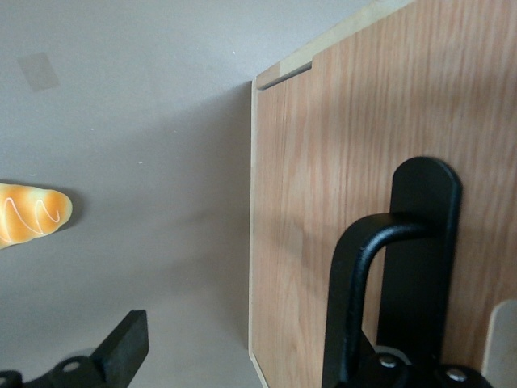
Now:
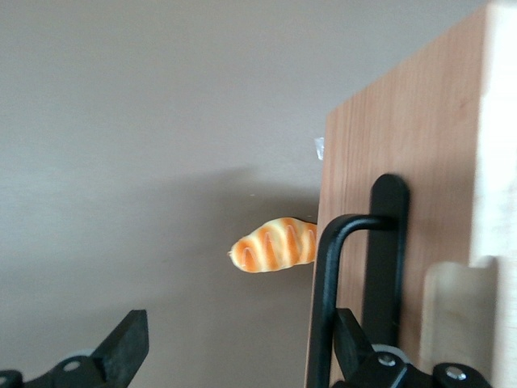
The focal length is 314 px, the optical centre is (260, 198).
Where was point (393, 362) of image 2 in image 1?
on the gripper
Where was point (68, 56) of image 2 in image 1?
out of view
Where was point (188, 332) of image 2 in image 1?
out of view
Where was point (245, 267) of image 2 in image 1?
out of view
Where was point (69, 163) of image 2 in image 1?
out of view
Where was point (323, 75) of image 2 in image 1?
out of view
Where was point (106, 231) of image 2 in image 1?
out of view
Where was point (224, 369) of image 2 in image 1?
out of view
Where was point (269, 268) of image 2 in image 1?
out of view
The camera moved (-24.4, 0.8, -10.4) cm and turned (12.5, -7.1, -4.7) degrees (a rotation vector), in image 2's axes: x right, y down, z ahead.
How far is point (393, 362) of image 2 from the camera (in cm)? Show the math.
Match in image 1: it moves with the camera, so can't triangulate
Estimated depth ≈ 9.9 cm
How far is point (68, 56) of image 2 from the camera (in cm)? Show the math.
Match in image 1: out of view, so can't triangulate
Estimated depth ≈ 37.7 cm
